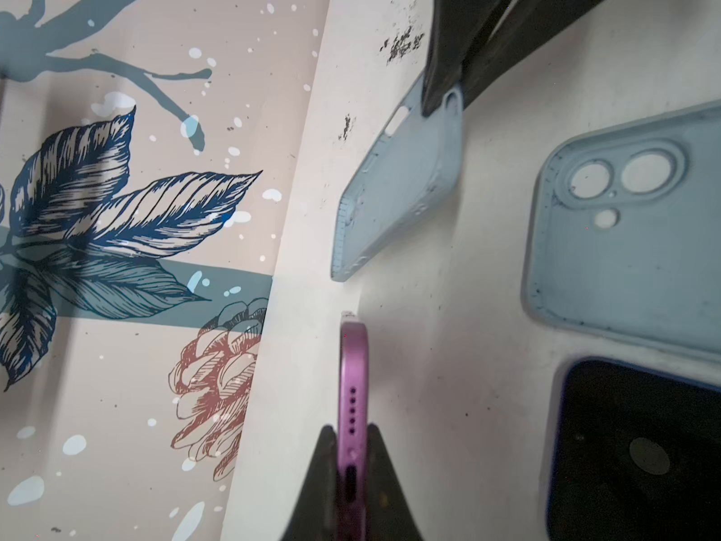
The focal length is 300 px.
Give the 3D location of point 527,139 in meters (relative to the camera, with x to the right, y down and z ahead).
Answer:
(0.085, -0.064, 0.159)

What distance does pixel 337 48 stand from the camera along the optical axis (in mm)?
390

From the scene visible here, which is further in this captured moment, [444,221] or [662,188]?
[444,221]

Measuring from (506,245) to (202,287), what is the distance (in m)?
0.402

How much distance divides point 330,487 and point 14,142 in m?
0.474

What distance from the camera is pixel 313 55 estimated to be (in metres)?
0.461

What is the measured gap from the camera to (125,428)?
398 mm

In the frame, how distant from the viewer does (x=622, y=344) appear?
117 millimetres

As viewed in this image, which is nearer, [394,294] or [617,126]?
[617,126]

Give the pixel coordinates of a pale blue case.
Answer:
[400,187]

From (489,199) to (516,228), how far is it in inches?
0.96

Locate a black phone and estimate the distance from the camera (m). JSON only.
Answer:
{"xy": [667, 450], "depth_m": 0.098}

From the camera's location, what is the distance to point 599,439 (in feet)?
0.363

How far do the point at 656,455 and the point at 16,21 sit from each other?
0.578 meters

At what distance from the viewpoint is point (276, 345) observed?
399mm

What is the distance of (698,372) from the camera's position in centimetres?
10.1

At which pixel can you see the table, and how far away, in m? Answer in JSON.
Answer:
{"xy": [456, 374], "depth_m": 0.172}

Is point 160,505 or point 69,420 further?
point 160,505

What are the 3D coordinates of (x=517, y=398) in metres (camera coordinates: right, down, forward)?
(0.072, 0.054, 0.143)

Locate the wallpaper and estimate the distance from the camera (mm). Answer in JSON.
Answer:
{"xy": [105, 211], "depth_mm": 359}

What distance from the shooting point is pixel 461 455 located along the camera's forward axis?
162mm

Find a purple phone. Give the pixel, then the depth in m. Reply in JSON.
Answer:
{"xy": [353, 374], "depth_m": 0.082}
